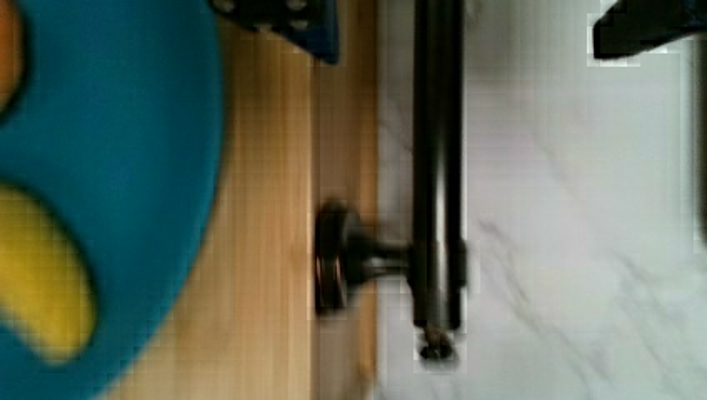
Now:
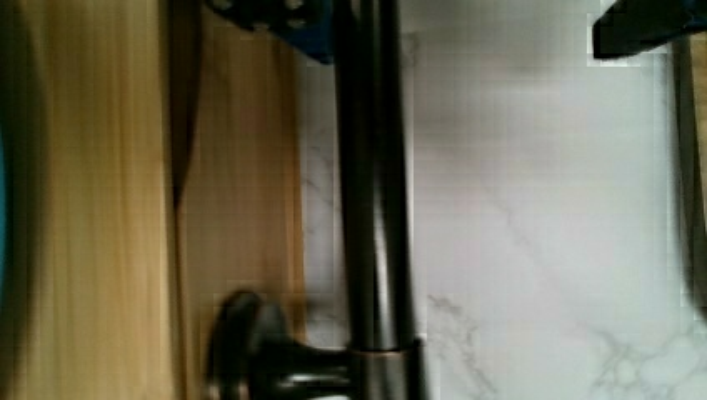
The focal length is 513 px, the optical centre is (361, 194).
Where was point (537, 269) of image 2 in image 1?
[571, 201]
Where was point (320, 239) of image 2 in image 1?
[390, 170]
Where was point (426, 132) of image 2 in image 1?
[483, 84]
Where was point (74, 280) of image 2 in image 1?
[246, 164]
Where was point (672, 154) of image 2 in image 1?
[694, 108]
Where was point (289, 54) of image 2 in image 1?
[372, 14]
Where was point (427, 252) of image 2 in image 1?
[479, 184]
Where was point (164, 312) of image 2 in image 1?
[308, 187]
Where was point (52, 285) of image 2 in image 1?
[231, 167]
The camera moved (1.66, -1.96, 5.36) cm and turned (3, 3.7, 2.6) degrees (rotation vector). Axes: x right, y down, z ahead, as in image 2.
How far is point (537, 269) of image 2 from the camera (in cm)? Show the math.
Same point in image 1: (571, 201)
Lens distortion: small
Corrected for the turn = (571, 201) rotated by (-3, -3.7, -2.6) degrees = (534, 219)
Shift in y = 219 - 269 = -50 px
Pixels from centre = 219 - 194 = 25 px
Depth = (focal length * move down - pixels from centre * move ahead) / shift = (513 * (-1.96) - 25 * 5.36) / (-50) = (-1005.48 - 134) / (-50) = -1139.48 / (-50) = 22.8 cm
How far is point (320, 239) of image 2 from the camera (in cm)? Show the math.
Same point in image 1: (390, 170)
Lens distortion: small
Corrected for the turn = (390, 170) rotated by (-3, -3.7, -2.6) degrees = (356, 196)
Shift in y = 196 - 239 = -43 px
Pixels from centre = 196 - 194 = 2 px
Depth = (focal length * move down - pixels from centre * move ahead) / shift = (513 * (-1.96) - 2 * 5.36) / (-43) = (-1005.48 - 10.72) / (-43) = -1016.2 / (-43) = 23.6 cm
